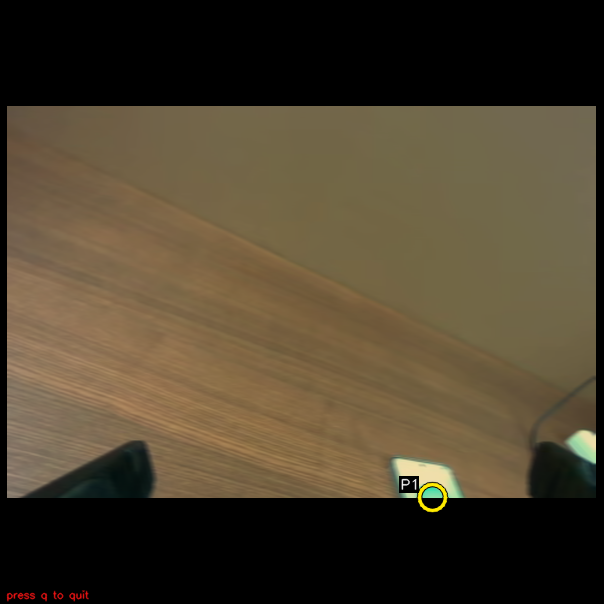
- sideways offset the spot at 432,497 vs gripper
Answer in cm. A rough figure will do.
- 8 centimeters to the right to line up with the spot at 432,497.
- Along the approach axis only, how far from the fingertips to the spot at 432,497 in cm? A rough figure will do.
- 17 centimeters ahead.
